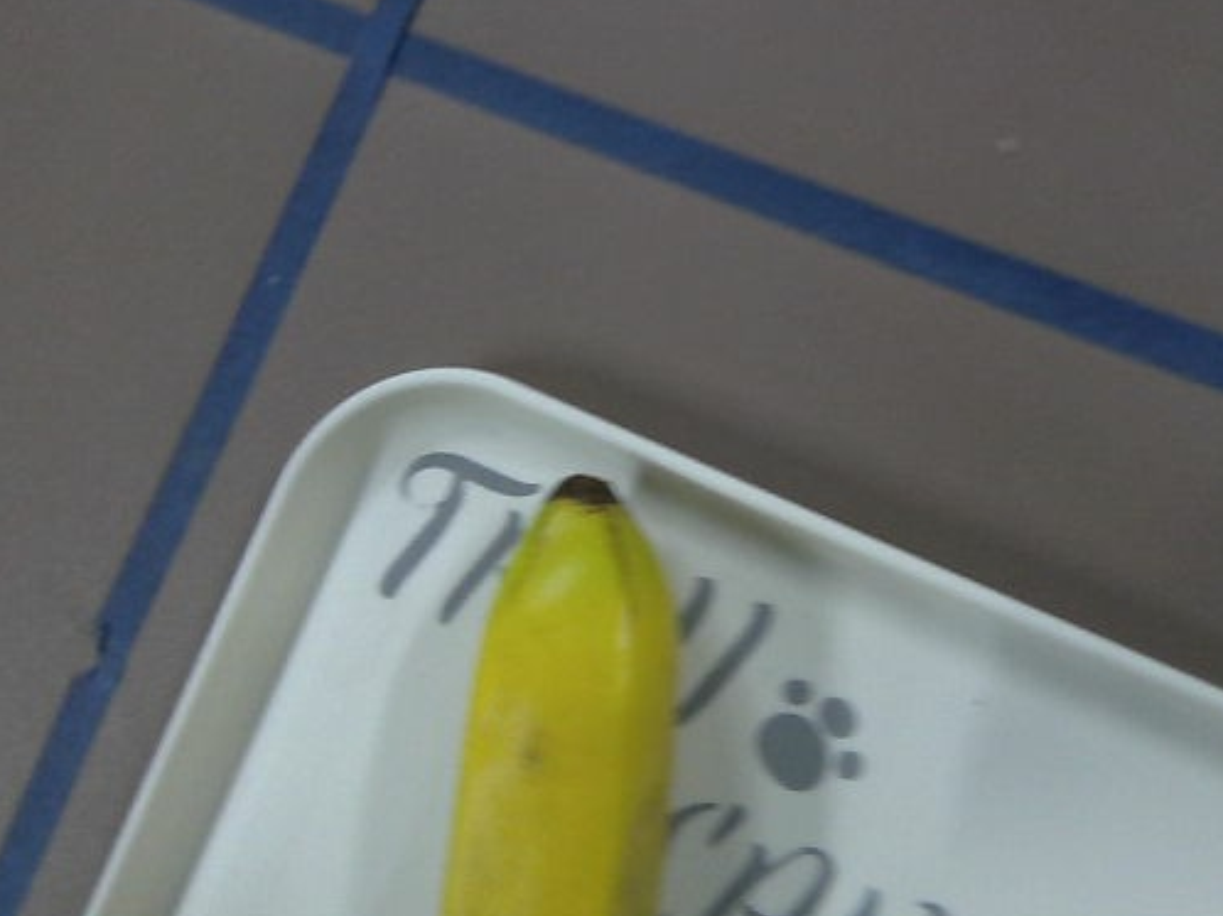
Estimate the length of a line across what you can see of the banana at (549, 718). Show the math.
Actual size: about 3.3 cm
Edges: (470, 709), (670, 733)
Apparent size = sqrt((670 - 470)^2 + (733 - 709)^2) = 201 px
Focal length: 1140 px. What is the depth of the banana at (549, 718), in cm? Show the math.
Depth = focal length * actual size / apparent size = 1140 * 3.3 / 201 = 18.7 cm
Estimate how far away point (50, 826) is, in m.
0.231
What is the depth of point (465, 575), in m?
0.220
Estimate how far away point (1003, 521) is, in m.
0.206
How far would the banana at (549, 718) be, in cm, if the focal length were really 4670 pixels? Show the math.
Depth = focal length * actual size / apparent size = 4670 * 3.3 / 201 = 76.7 cm
